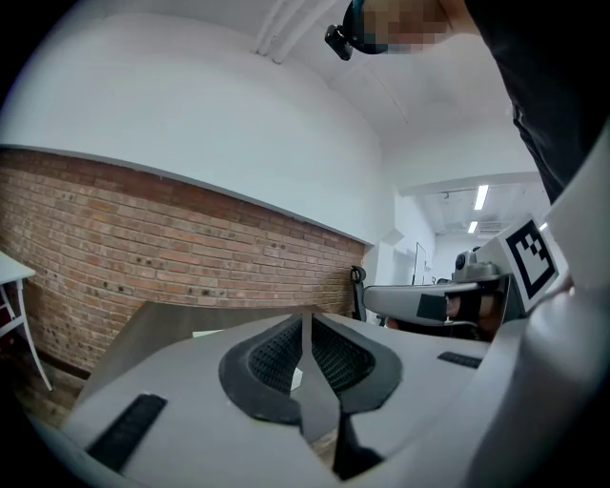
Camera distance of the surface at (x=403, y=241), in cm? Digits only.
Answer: 219.9
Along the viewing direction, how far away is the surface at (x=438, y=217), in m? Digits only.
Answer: 3.834
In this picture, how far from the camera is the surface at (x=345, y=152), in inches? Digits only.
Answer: 50.6
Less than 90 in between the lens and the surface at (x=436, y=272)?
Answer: no
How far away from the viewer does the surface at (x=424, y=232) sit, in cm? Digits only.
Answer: 339.4
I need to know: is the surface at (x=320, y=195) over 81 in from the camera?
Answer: no
